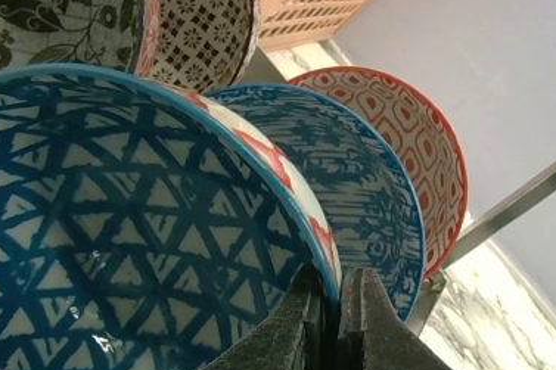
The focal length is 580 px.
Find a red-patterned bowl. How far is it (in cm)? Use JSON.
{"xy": [401, 114], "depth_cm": 27.3}
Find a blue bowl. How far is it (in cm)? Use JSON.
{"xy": [98, 224], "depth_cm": 16.7}
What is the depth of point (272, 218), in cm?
16.0
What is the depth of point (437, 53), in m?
0.654
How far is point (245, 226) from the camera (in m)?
0.164
